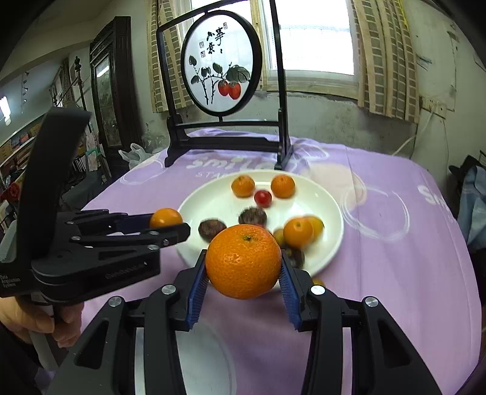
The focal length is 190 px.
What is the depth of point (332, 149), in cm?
47.3
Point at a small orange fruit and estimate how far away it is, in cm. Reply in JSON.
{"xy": [243, 258], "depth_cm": 9.5}
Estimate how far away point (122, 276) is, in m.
0.08
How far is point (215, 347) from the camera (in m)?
0.16
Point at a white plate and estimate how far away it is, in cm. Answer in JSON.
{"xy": [213, 200], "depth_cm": 34.7}
